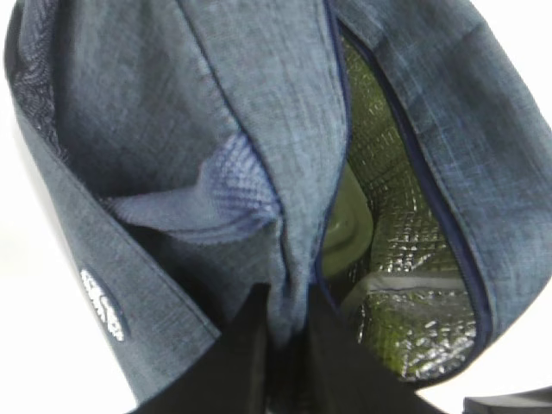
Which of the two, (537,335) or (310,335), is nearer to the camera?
(310,335)

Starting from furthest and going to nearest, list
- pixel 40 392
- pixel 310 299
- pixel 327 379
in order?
pixel 40 392 → pixel 310 299 → pixel 327 379

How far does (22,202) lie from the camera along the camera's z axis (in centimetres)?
27.4

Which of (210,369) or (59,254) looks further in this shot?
(59,254)

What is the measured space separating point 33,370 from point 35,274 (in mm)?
55

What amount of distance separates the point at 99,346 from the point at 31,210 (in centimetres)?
9.6

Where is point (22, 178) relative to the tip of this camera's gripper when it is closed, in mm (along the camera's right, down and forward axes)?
(-168, -44, 159)

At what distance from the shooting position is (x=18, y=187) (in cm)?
27.6

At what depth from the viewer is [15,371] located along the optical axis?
239 millimetres

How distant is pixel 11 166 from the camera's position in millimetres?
279

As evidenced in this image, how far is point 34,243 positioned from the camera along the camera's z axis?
0.874 feet

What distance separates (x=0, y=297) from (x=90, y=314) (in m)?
0.051

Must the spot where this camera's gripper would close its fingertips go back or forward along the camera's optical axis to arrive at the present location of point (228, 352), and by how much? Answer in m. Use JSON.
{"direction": "back", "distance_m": 0.040}

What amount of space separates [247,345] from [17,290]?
0.228m

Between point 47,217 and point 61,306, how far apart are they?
5.8 centimetres

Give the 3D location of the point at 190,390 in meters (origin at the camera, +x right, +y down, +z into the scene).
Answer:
(-0.013, 0.031, 0.067)

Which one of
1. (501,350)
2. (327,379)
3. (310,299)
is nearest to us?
(327,379)

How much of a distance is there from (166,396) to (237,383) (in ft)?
0.037

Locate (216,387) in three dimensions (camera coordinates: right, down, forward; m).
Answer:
(-0.009, 0.031, 0.068)

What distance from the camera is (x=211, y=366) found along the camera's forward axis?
75mm

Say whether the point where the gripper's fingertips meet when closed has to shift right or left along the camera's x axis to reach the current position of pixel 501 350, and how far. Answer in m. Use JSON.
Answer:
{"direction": "right", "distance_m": 0.185}

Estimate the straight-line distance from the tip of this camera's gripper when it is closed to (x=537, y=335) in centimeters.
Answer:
34.9

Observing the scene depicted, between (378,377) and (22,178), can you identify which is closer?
(378,377)

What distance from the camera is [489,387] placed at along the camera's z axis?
1.111ft

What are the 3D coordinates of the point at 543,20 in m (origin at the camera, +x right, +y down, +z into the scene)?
(0.337, -0.216, 0.536)

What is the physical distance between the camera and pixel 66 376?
0.246 metres

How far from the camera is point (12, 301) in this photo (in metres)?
0.251
